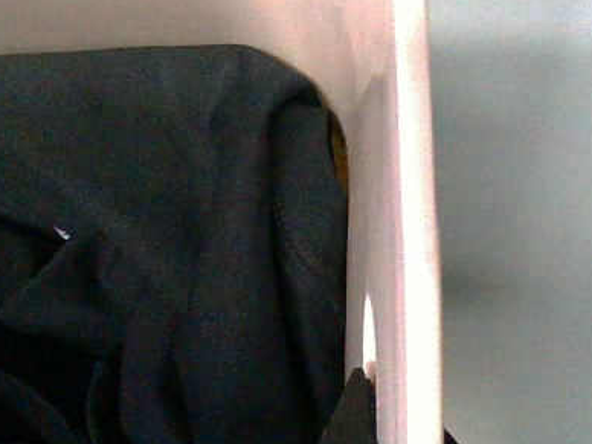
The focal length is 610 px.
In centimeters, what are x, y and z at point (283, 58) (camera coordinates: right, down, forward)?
(-0.4, -4.6, 17.3)

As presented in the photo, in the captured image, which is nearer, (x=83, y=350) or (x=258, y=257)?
(x=258, y=257)

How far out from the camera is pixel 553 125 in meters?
0.339

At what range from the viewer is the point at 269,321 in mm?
150

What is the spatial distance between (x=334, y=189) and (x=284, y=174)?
0.60 inches

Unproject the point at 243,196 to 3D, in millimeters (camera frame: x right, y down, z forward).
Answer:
(-14, -7, 161)

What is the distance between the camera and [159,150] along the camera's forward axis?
0.627 feet

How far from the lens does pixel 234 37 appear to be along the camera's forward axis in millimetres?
179

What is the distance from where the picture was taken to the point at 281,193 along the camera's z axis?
162 millimetres

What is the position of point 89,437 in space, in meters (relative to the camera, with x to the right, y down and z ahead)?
(-0.070, 0.073, 0.204)

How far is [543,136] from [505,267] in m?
0.078

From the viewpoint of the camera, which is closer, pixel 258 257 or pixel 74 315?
pixel 258 257

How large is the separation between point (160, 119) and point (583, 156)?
0.815 feet

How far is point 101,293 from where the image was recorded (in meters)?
0.211

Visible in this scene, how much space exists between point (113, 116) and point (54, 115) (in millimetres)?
20

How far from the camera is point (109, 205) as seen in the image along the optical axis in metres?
0.195

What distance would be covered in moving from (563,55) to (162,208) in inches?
10.47

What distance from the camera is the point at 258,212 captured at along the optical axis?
0.523ft

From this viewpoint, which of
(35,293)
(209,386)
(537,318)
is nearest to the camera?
(209,386)

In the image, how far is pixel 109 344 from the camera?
212mm

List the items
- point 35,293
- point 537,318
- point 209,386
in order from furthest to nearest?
point 537,318
point 35,293
point 209,386

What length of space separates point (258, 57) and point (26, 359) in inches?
5.54
